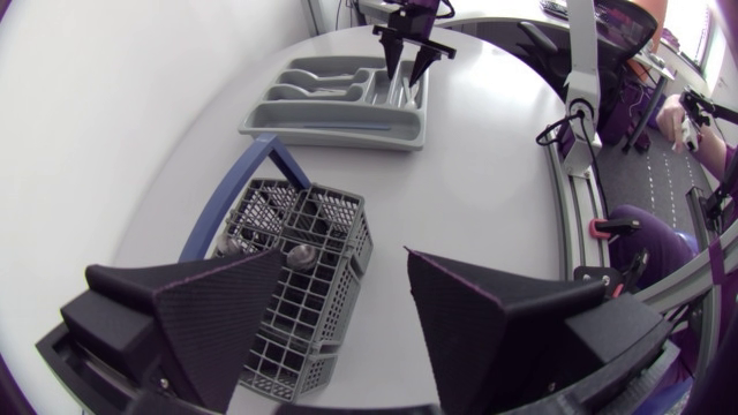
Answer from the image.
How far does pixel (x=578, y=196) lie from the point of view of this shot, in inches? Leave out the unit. 11.8
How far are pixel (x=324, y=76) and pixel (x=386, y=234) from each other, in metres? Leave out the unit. 0.458
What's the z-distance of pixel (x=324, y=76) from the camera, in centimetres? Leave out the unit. 62.9
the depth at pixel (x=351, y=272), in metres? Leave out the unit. 0.269
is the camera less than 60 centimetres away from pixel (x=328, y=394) Yes
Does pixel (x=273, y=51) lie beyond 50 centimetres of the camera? Yes
